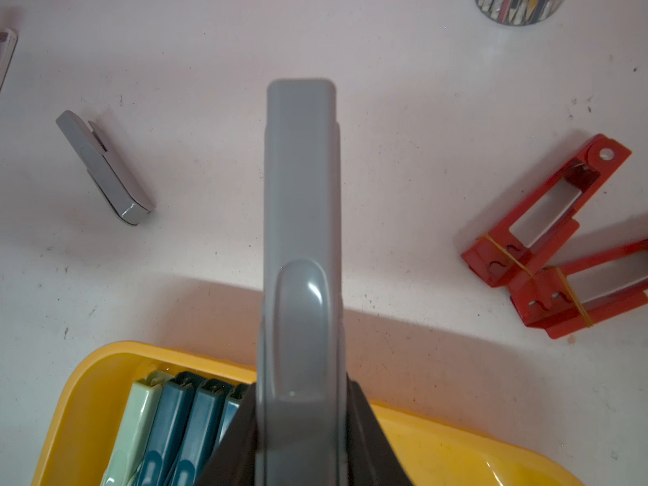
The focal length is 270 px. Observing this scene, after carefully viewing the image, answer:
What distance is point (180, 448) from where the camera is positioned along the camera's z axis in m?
0.211

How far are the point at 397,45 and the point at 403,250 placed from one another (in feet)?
0.701

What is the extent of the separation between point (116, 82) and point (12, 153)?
0.514 ft

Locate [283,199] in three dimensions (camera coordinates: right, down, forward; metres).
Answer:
(-0.013, -0.013, 0.085)

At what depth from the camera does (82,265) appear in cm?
28.4

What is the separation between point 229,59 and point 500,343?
394mm

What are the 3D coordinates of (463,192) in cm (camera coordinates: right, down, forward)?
(13.1, -4.4, 26.4)

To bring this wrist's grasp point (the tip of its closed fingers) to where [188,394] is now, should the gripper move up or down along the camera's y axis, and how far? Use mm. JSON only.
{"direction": "down", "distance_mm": 66}

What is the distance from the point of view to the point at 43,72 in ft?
1.132

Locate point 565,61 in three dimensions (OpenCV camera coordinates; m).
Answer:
(0.238, -0.167, 0.282)

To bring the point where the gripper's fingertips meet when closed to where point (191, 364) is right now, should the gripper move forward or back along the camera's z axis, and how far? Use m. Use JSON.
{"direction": "forward", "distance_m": 0.090}

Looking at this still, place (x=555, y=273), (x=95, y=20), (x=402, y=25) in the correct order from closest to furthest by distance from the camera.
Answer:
(x=555, y=273)
(x=402, y=25)
(x=95, y=20)

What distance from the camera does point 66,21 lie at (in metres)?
0.360

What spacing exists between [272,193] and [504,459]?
0.189 meters

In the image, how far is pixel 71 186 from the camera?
0.305 metres

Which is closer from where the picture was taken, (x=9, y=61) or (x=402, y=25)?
(x=402, y=25)

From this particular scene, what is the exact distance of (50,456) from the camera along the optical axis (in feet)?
0.605

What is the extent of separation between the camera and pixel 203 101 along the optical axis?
0.311m

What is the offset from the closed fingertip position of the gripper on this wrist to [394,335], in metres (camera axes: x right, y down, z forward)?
(0.062, 0.026, 0.150)

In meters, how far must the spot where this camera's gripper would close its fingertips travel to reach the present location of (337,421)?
0.022

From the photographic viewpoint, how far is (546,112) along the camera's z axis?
27.3 cm

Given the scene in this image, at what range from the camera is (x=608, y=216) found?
0.249 meters

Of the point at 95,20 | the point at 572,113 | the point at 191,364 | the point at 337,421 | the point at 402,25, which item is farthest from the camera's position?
the point at 95,20

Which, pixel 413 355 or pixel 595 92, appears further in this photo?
pixel 595 92

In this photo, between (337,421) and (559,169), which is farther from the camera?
(559,169)

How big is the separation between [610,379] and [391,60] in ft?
1.085

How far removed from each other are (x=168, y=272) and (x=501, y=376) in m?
0.318
